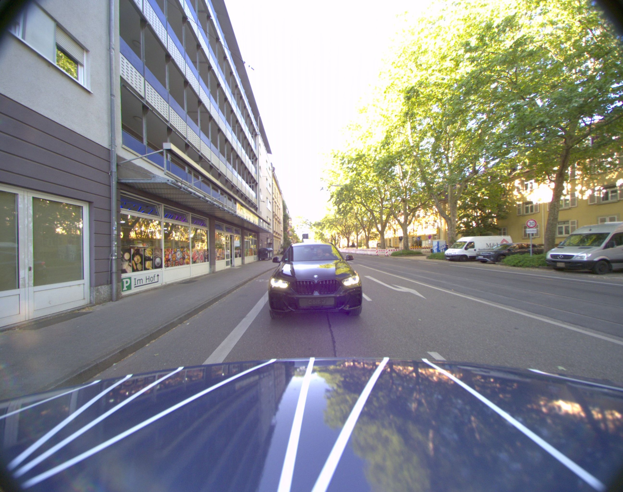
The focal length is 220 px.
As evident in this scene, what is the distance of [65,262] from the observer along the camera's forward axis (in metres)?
4.73

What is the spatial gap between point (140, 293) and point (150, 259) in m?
1.12

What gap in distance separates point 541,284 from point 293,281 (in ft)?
33.7

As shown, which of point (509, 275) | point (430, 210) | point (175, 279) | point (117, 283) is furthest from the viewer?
point (430, 210)

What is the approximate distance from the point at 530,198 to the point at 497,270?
68.7ft

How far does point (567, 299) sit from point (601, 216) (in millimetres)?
24897

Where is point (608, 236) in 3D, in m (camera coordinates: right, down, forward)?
(14.82, -0.63, 10.96)

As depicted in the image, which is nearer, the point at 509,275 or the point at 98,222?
the point at 98,222

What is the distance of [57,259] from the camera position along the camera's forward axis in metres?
4.60

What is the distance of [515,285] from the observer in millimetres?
8493

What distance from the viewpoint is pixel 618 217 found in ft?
63.7

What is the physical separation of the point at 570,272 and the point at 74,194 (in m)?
21.7

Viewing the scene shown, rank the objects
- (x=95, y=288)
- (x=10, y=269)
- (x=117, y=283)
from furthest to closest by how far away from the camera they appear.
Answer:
(x=117, y=283)
(x=95, y=288)
(x=10, y=269)

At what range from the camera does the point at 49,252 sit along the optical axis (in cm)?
446

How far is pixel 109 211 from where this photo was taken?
5521 millimetres

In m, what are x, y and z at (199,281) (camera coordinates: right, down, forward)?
(-5.18, 1.52, 10.05)

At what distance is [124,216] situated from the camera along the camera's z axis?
6.26 m

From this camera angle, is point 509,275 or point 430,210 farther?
point 430,210

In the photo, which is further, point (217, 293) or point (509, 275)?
point (509, 275)

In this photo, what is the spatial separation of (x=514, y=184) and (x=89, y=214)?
133 feet

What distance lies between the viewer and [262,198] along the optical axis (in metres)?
27.1

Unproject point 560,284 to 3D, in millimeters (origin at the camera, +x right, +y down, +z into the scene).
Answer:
(9792, 1422, 8657)

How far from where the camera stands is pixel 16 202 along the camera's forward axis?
3.89 metres
